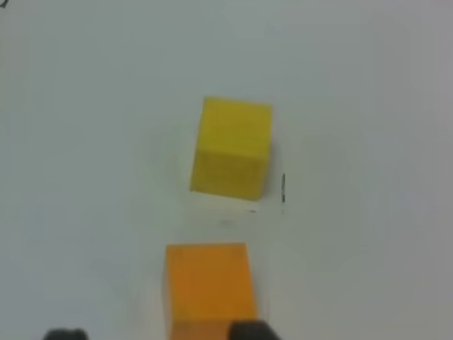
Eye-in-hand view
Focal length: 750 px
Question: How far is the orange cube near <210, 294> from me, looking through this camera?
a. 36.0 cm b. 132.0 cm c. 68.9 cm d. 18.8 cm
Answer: a. 36.0 cm

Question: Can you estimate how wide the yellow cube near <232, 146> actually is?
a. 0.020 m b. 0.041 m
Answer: b. 0.041 m

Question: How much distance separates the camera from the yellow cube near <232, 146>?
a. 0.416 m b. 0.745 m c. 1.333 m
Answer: a. 0.416 m

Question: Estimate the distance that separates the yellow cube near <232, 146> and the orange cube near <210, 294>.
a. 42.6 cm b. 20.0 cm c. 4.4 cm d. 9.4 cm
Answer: d. 9.4 cm

